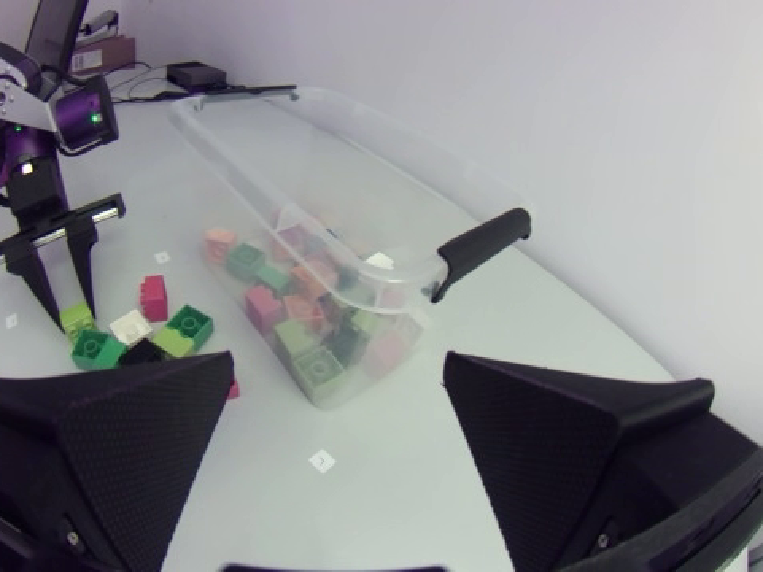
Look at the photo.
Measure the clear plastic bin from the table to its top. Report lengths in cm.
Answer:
18.2
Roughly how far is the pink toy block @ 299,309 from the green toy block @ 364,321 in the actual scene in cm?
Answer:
6.2
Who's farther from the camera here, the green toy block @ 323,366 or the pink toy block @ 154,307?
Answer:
pink toy block
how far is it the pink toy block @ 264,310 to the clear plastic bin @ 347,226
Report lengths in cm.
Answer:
15.9
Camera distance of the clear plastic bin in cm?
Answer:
41.0
